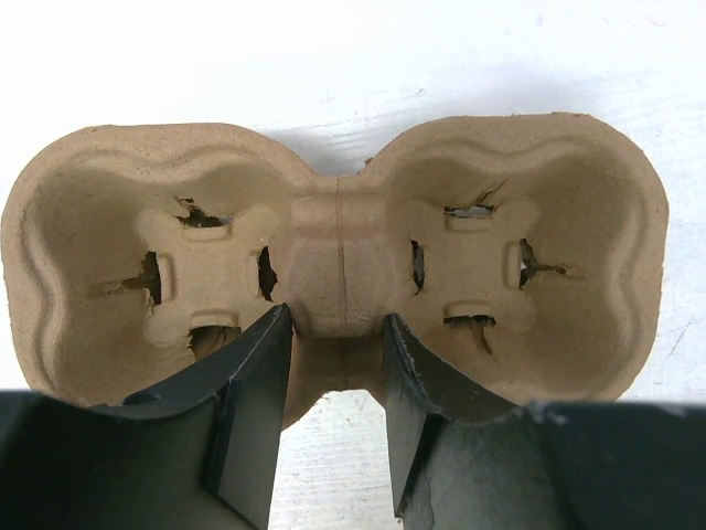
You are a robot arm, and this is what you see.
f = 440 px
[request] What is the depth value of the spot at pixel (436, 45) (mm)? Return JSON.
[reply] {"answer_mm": 197}
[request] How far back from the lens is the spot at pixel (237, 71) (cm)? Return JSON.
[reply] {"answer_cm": 20.6}
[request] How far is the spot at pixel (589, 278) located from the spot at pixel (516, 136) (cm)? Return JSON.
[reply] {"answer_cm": 5.8}
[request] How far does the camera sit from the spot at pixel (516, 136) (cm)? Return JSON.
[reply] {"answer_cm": 13.6}
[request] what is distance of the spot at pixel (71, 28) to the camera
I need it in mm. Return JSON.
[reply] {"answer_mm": 208}
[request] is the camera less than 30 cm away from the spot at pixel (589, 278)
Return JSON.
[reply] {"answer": true}
